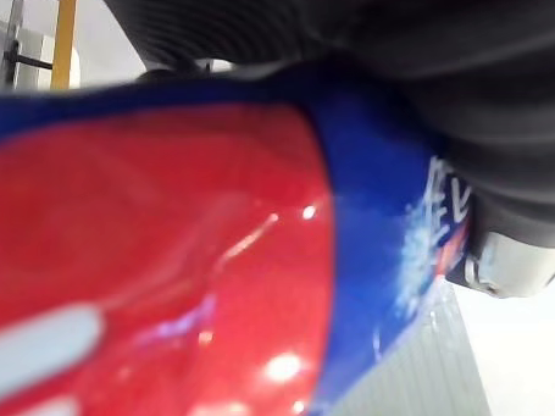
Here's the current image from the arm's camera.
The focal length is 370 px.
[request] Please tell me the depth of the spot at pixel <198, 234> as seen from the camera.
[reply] Roughly 4.9 cm.
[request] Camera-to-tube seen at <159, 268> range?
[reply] Roughly 4.7 cm.
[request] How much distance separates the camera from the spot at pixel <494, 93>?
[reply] Roughly 5.1 cm.
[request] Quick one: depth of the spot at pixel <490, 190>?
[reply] Roughly 6.6 cm.
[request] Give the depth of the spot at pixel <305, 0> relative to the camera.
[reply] Roughly 6.1 cm.
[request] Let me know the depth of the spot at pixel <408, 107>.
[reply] Roughly 6.2 cm.
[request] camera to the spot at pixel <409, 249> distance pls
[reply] Roughly 6.5 cm.
